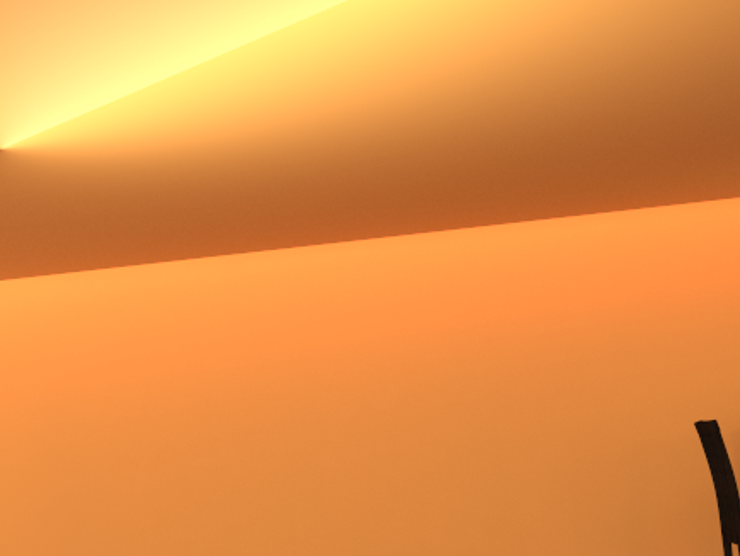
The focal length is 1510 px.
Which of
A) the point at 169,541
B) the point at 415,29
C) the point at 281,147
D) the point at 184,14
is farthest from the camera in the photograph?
the point at 169,541

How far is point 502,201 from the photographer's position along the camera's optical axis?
575cm

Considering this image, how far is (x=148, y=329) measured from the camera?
6.68 meters

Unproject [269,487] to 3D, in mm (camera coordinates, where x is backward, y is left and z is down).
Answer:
(-6636, 445, 928)

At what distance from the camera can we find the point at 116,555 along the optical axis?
656 centimetres

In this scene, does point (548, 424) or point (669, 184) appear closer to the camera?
point (669, 184)

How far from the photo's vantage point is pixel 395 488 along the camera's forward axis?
6675 mm

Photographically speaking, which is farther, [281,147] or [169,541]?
[169,541]

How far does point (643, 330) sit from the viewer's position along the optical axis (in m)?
6.83

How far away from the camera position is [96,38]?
2.93 m

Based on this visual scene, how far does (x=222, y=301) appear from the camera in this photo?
22.0ft

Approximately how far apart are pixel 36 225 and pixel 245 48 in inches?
80.7

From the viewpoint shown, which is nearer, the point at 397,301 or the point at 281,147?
the point at 281,147

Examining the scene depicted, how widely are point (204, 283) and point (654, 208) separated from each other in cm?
206

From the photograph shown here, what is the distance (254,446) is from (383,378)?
2.14 feet

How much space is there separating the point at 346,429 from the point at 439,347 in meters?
0.56

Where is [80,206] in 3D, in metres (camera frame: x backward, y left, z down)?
(-4.74, 0.90, -0.22)

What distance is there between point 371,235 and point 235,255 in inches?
30.7

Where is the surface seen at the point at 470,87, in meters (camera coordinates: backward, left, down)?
(-3.75, -0.25, -0.46)

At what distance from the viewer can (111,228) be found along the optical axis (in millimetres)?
5246

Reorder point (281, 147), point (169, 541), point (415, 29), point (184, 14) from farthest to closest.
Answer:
point (169, 541)
point (281, 147)
point (415, 29)
point (184, 14)

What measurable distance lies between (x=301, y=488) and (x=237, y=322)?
0.79 m

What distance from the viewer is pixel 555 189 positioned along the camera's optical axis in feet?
18.4
